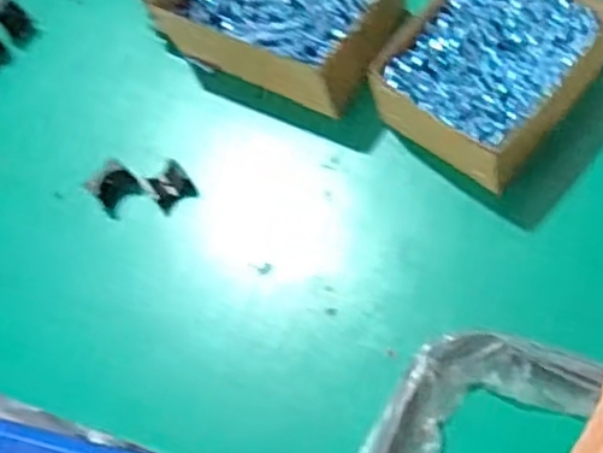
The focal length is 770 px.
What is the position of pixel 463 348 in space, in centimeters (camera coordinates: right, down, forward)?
(9.1, 6.8, 41.7)

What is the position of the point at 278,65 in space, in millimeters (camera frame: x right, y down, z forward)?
(-10, -101, 514)

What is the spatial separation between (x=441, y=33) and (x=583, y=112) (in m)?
0.10

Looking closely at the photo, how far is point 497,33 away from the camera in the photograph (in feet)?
1.56

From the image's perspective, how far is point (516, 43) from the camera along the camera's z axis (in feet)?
1.55

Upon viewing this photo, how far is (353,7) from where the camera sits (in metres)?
0.50

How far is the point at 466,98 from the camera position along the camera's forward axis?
461mm

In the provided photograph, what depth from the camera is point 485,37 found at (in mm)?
477

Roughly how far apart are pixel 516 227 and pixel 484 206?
0.080 feet

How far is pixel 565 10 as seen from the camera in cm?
46.6

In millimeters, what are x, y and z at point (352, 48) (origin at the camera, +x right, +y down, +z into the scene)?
(35, -110, 493)

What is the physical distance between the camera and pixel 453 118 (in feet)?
1.49

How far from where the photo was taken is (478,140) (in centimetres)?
44.8

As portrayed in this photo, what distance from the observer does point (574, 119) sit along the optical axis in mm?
473
